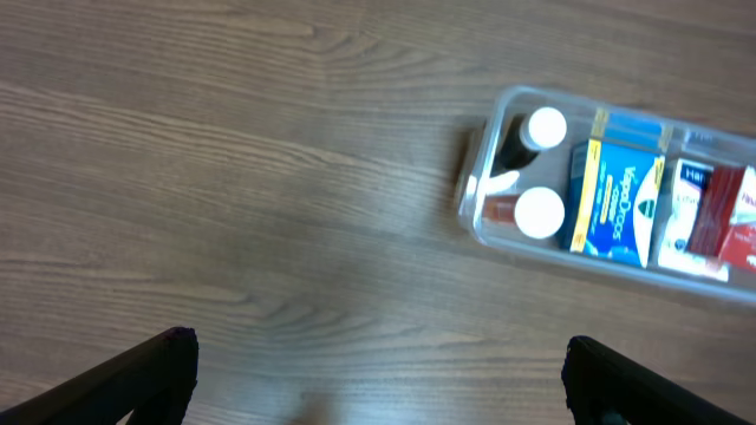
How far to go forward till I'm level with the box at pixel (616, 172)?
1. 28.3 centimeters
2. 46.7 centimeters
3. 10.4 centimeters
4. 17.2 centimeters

1

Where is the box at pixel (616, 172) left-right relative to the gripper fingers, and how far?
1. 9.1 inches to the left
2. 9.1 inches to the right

2

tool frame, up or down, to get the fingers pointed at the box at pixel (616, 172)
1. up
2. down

2

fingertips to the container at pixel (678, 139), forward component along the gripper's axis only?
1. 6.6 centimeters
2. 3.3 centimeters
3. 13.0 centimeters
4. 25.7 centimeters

4

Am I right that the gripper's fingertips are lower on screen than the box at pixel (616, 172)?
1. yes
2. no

1

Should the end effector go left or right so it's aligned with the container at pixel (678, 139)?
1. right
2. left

1

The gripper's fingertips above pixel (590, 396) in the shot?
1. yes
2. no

1

